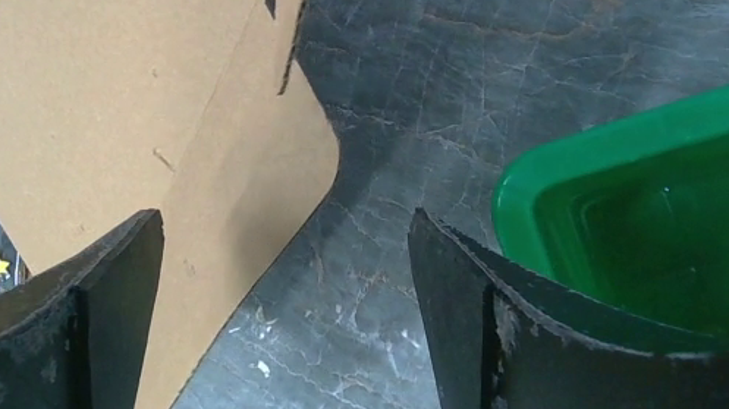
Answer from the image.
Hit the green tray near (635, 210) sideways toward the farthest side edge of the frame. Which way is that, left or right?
Left
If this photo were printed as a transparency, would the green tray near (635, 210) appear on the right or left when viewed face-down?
Left
